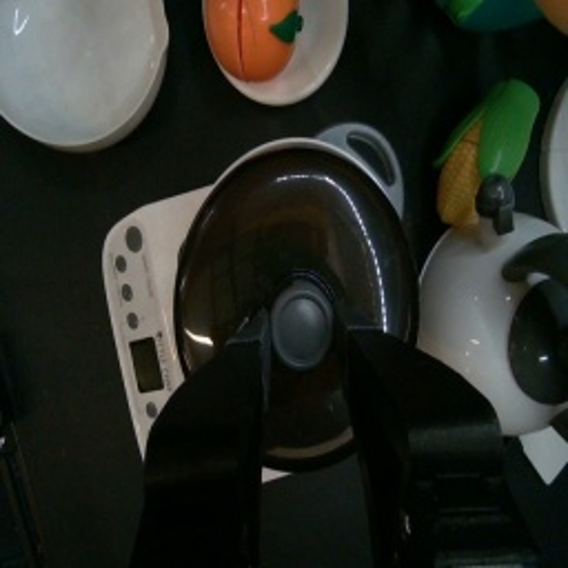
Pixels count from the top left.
Need depth of the spot at pixel (x=269, y=116) from the camera.
[A] 24.1 cm
[B] 15.3 cm
Answer: [A]
What is the direct line distance between the spot at pixel (x=522, y=105) and the spot at pixel (x=132, y=92)?
[A] 24.5 cm
[B] 194.1 cm
[C] 97.4 cm
[D] 48.9 cm
Answer: [A]
Depth order question: does the spot at pixel (x=396, y=96) come after the spot at pixel (x=549, y=254) going away from the camera?
[A] No
[B] Yes
Answer: [B]
how far away is the spot at pixel (x=351, y=500) from the spot at pixel (x=269, y=116)
[A] 44.3 cm
[B] 21.7 cm
Answer: [B]
what depth is the spot at pixel (x=132, y=92) at
[A] 10.3 cm
[B] 22.3 cm
Answer: [B]
From the camera, how far is the spot at pixel (x=351, y=500)?
[A] 5.8 cm
[B] 12.2 cm
[C] 2.7 cm
[D] 25.8 cm
Answer: [D]
